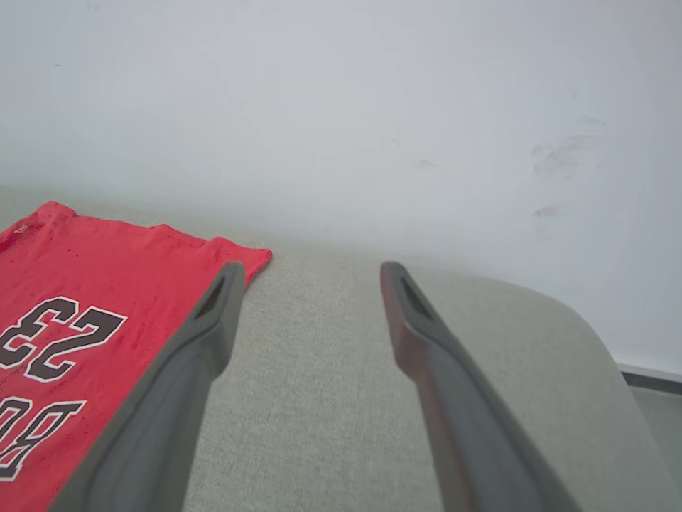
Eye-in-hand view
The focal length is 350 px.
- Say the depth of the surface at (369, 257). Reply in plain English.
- Approximately 67.7 centimetres.
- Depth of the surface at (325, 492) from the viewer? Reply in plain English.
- It's roughly 23.6 centimetres from the lens.
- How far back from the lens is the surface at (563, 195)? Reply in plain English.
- It's roughly 55.1 centimetres from the lens.
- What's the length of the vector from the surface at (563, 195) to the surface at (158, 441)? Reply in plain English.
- roughly 63.0 centimetres
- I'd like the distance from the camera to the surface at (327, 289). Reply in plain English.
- 39.4 centimetres.
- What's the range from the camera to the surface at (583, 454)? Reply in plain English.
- Its depth is about 28.9 centimetres.
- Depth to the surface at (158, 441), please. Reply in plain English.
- I'd estimate 5.7 centimetres.
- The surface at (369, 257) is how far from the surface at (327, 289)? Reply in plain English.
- That's roughly 29.4 centimetres.
